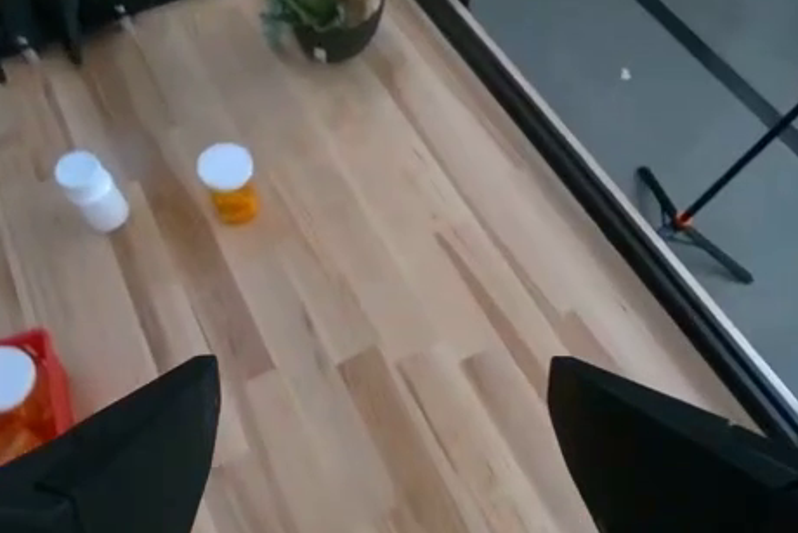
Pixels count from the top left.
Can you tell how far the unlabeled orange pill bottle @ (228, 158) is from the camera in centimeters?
about 46.8 centimeters
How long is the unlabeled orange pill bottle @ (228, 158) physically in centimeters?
about 7.3 centimeters
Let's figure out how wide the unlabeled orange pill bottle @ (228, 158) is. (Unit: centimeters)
about 3.5 centimeters
